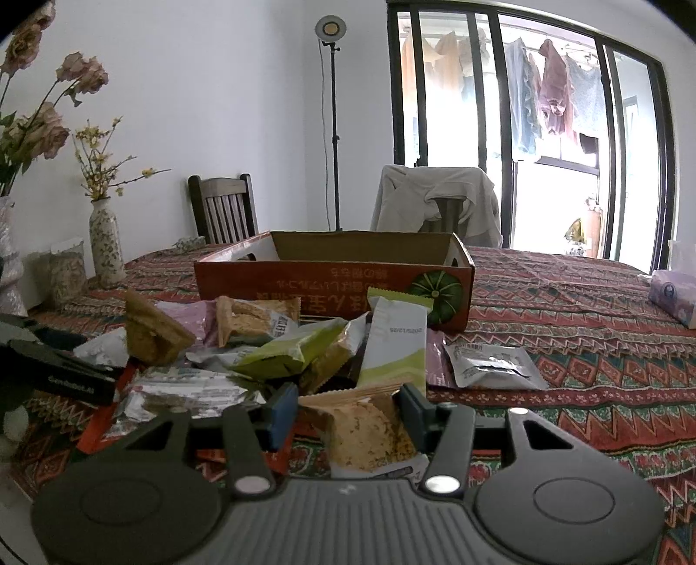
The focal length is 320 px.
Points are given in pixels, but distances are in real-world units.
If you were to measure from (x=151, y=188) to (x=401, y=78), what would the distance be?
177.1cm

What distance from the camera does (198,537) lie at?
0.038 meters

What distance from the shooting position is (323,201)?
2013 mm

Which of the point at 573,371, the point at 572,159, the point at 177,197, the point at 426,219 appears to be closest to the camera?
the point at 573,371

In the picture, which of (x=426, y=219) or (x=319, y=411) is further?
(x=426, y=219)

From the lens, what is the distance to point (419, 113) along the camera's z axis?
1776 mm

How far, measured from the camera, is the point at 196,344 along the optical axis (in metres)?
0.251

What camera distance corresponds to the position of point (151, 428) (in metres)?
0.074

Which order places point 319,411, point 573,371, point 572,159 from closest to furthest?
point 319,411 → point 573,371 → point 572,159

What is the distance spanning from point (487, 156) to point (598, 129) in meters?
1.619

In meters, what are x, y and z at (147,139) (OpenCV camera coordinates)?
(-0.603, -0.522, 0.724)

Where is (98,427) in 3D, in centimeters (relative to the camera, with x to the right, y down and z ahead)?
(-16.5, 7.5, 15.6)

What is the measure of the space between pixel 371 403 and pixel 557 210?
13.133 feet

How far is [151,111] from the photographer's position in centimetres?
70.2

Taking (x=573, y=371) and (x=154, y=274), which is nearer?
(x=573, y=371)

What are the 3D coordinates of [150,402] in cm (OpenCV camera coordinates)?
(-12.7, 5.7, 17.3)

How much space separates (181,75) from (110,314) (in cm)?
91.7

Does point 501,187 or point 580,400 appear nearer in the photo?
point 580,400

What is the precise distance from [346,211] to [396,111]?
2.544ft

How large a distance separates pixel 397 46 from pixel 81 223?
2.134 metres

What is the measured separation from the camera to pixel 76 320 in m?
0.383

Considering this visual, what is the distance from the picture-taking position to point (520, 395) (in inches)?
8.72

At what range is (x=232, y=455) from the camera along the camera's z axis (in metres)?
0.065
